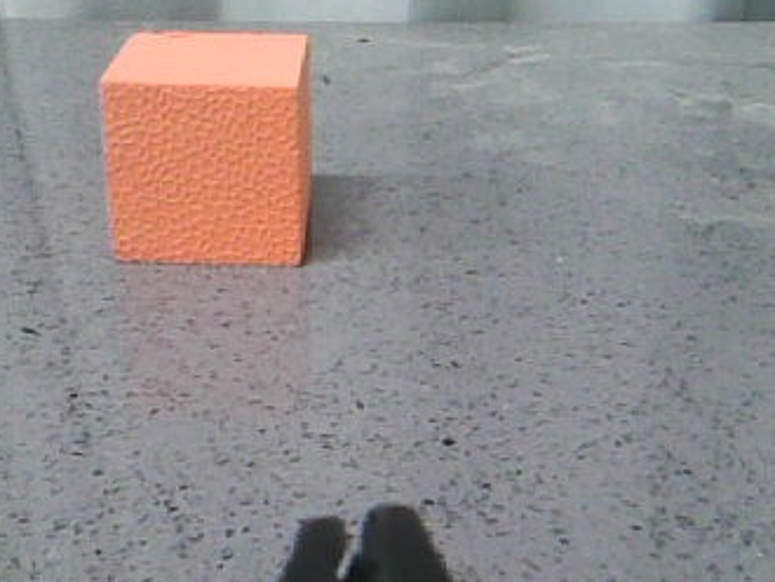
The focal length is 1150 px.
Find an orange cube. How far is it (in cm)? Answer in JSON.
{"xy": [205, 111], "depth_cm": 34.4}
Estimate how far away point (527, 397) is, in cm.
29.9
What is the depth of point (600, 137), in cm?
48.3
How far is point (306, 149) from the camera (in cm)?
38.2
